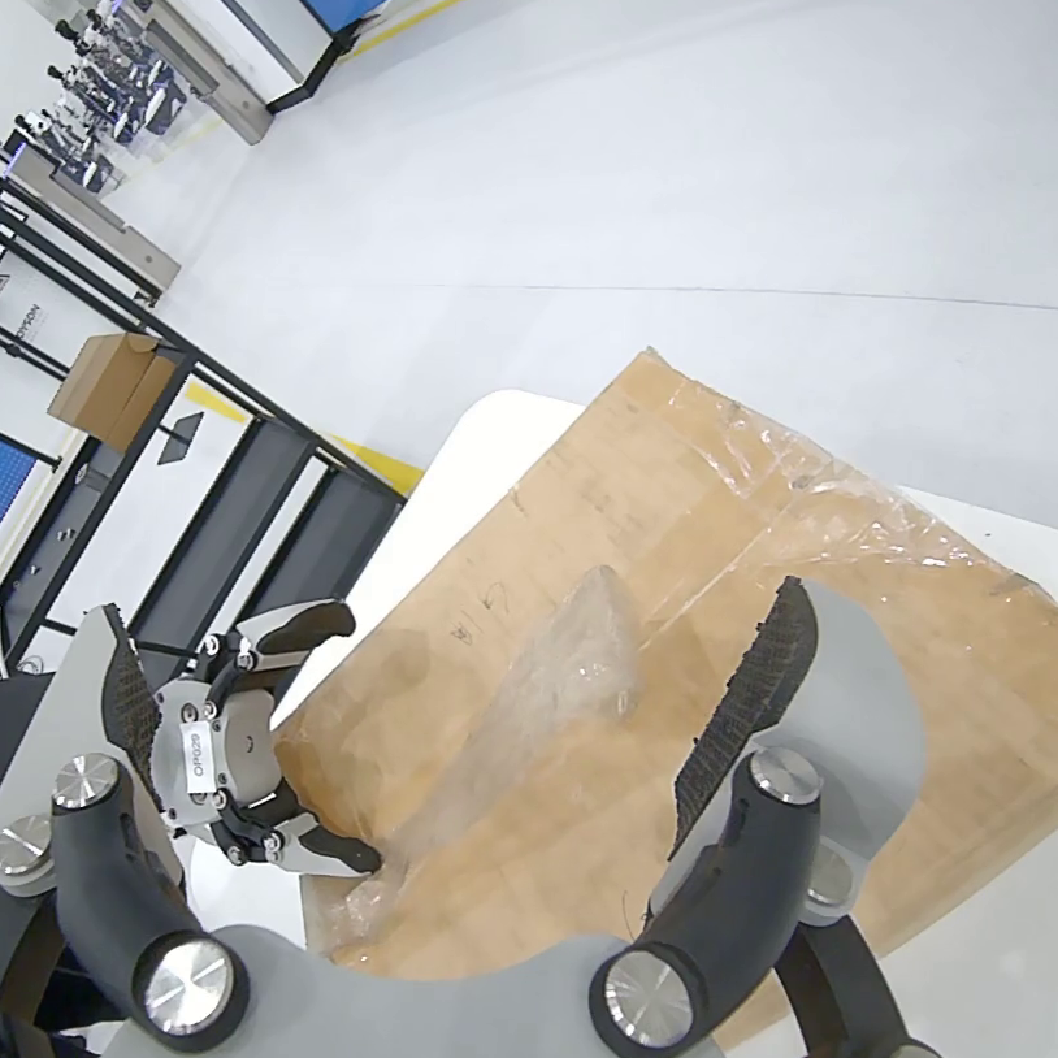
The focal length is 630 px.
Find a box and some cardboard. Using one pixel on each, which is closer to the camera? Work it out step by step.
Box: pixel (115, 384), depth ≈ 117.6 cm
Cardboard: pixel (675, 488), depth ≈ 26.4 cm
Comparison: 26.4 < 117.6
Answer: cardboard
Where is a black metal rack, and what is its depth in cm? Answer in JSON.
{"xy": [351, 507], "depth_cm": 164.5}
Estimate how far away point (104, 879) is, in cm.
6.7
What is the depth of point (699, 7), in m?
1.69
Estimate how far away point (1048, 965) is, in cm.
23.9
